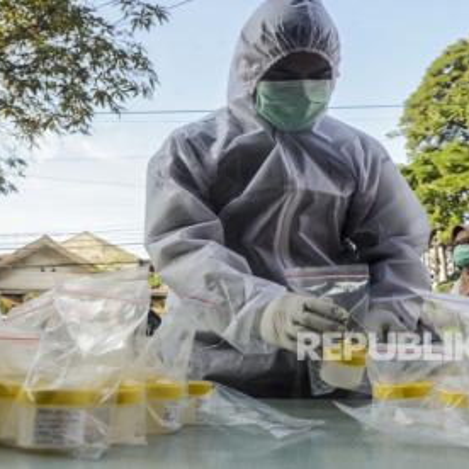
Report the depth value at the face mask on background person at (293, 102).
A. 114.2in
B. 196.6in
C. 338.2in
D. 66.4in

D

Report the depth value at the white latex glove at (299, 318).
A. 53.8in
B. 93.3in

A

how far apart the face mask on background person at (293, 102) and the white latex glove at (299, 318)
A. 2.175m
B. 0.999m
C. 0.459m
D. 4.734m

C

